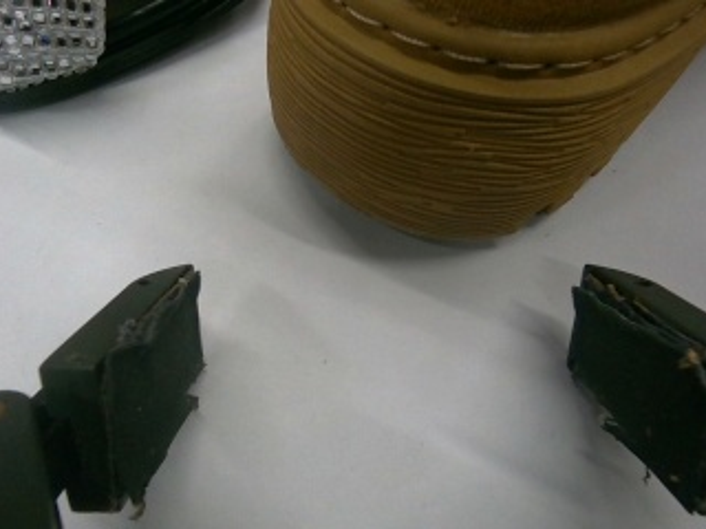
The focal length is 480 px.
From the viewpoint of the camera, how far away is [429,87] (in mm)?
76

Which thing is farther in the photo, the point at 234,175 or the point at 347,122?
the point at 234,175

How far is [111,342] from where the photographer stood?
0.204 feet

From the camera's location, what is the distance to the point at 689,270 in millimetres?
117

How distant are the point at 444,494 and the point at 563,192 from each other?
6.5 centimetres

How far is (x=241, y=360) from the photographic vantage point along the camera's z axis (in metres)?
0.104

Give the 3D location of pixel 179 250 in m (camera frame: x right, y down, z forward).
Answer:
(-0.043, -0.004, 0.117)

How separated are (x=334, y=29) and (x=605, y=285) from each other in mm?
63

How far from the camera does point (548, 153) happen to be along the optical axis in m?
0.085

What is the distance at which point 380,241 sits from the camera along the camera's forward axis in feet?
0.391

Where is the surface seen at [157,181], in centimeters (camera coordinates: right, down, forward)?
(-5.2, -2.2, 12.7)

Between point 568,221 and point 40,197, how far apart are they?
0.450ft

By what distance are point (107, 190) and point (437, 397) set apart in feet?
0.323

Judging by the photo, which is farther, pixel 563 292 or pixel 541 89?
pixel 563 292

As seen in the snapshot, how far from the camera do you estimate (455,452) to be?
96 millimetres

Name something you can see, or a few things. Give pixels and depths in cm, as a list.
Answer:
- tan boot [473, 122]: 7.9 cm

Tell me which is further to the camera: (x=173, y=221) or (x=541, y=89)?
(x=173, y=221)

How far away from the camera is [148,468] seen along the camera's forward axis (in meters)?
0.068
